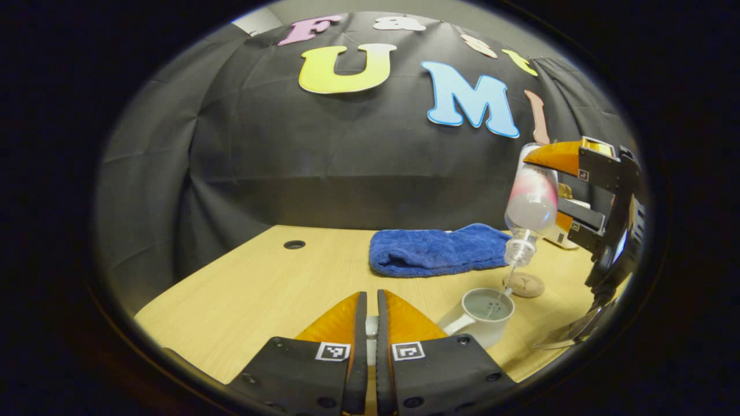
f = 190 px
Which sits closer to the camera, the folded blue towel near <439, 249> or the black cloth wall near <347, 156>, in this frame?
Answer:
That would be the folded blue towel.
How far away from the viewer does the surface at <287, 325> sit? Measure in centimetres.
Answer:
17.8 centimetres.
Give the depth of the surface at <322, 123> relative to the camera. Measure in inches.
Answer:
Depth: 19.2 inches.
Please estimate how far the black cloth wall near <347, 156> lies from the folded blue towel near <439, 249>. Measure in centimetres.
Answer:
38.2 centimetres or so.
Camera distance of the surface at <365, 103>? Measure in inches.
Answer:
18.5 inches from the camera.
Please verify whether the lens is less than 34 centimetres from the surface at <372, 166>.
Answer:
No.
